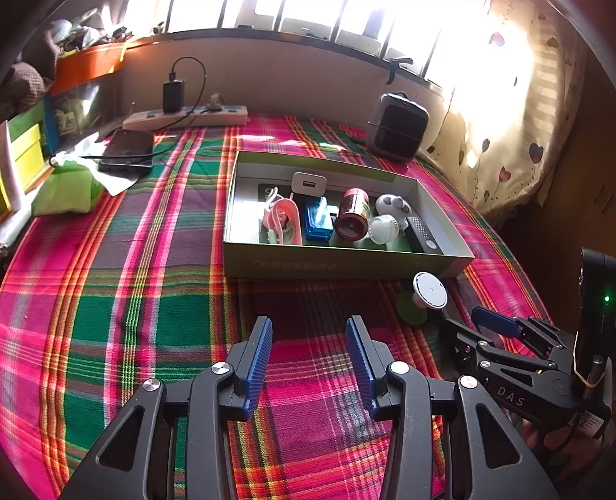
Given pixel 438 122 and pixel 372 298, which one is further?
pixel 438 122

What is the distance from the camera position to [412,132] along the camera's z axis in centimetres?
38.9

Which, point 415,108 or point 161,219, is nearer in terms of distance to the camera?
point 161,219

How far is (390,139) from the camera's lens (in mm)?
403

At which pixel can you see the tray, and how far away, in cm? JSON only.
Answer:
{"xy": [339, 264], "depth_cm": 17.2}

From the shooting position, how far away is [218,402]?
2.45 inches

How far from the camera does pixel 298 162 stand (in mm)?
255

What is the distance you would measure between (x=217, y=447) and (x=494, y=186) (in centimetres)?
78.5

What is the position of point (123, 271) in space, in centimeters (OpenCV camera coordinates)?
(-14.5, 0.8, 14.5)

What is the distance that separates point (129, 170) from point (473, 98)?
82.5cm

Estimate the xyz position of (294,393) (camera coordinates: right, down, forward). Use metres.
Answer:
(-0.008, 0.078, 0.125)

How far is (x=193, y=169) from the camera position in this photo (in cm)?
24.9

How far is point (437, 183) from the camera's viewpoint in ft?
1.43

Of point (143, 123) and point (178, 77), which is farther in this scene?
point (178, 77)

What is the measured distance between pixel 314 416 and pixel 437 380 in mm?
79

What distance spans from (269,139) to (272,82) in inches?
9.55

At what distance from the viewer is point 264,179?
26.1 cm

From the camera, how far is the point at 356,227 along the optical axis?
0.680ft

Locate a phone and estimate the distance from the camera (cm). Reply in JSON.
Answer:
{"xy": [127, 152], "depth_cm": 22.0}
